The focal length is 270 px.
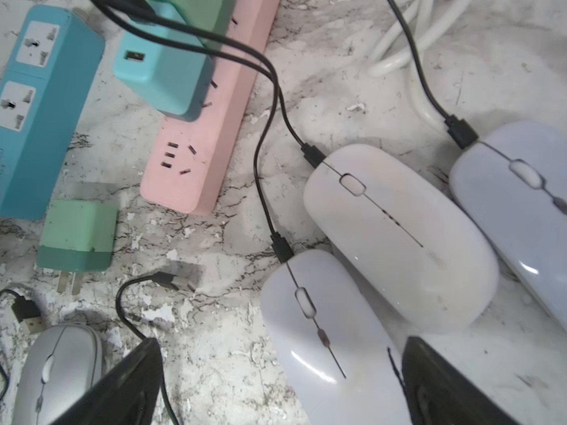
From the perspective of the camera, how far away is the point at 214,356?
173mm

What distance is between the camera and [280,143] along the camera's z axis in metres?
0.180

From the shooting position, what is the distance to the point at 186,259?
18.4cm

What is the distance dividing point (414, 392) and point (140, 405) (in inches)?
3.29

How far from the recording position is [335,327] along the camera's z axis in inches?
5.60

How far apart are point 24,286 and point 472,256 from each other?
31.2 cm

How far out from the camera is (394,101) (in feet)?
0.560

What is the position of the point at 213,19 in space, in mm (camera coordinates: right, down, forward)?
(-41, -105, 149)

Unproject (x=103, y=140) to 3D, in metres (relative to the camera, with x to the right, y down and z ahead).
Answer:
(-0.147, -0.055, 0.209)

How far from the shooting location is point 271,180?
17.9cm

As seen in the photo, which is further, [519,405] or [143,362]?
[519,405]

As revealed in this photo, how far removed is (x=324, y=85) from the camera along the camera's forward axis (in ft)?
0.589

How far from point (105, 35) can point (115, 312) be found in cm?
21.7

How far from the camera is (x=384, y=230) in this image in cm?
13.7

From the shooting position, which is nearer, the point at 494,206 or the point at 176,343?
the point at 494,206

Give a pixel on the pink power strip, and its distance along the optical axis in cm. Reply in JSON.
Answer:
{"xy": [205, 133], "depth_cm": 16.2}

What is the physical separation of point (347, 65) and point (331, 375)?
17.6cm
